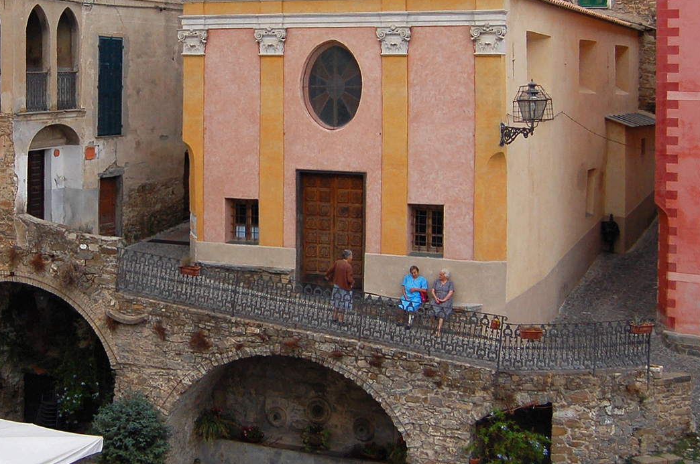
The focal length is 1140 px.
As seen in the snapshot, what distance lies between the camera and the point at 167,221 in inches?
1096

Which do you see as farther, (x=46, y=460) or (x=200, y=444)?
(x=200, y=444)

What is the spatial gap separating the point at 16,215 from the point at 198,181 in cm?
354

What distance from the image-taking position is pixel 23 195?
22277 mm

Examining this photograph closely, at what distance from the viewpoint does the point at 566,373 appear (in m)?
17.4

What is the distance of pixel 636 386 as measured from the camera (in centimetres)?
1763

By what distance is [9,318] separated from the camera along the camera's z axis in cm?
2396

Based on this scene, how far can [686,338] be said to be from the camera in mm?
21278

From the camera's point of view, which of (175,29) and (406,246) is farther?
(175,29)

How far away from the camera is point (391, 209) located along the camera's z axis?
20826mm

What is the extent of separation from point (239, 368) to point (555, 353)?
6420mm

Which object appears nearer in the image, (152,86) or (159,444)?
(159,444)

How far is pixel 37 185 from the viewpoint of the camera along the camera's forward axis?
23.6m

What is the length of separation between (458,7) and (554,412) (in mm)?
7350

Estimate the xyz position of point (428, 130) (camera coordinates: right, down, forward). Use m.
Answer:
(1.41, -1.84, 20.46)

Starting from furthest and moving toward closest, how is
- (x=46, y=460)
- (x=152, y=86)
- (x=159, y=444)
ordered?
(x=152, y=86)
(x=159, y=444)
(x=46, y=460)

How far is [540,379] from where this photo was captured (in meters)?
17.4

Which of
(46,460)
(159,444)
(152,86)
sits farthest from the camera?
(152,86)

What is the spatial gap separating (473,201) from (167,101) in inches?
392

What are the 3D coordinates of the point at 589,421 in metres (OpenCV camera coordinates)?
(3.69, 2.92, 17.39)

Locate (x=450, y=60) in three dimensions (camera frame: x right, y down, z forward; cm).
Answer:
(178, -305, 2019)

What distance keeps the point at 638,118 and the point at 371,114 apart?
10.6 m

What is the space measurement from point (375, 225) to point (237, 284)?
2.82 m
